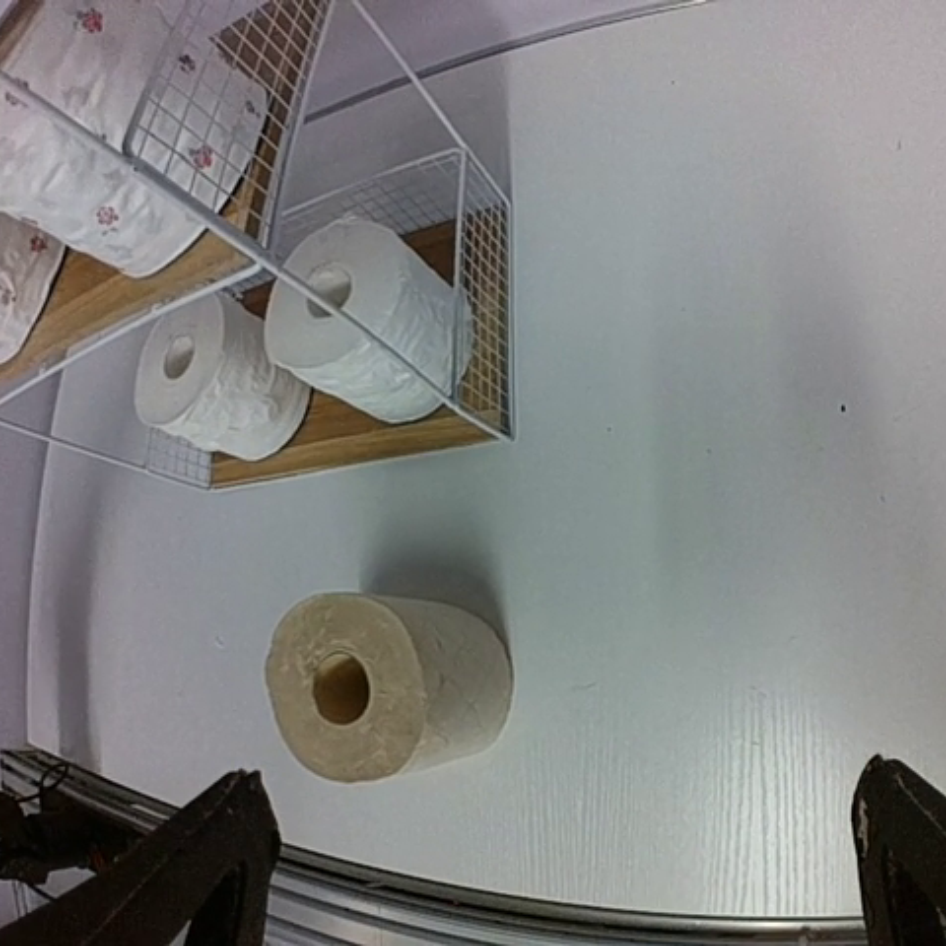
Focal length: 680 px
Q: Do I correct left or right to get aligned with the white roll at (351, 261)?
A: left
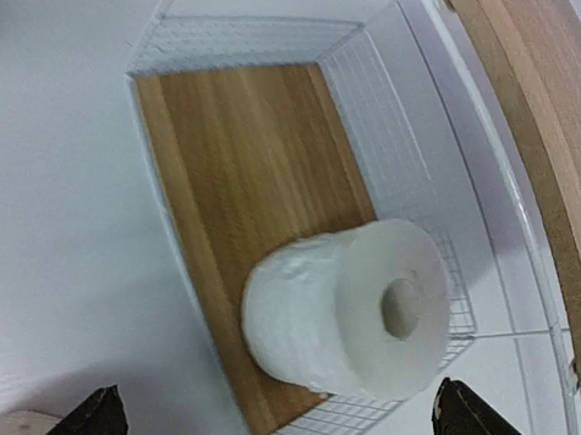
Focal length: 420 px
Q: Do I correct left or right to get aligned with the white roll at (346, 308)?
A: right
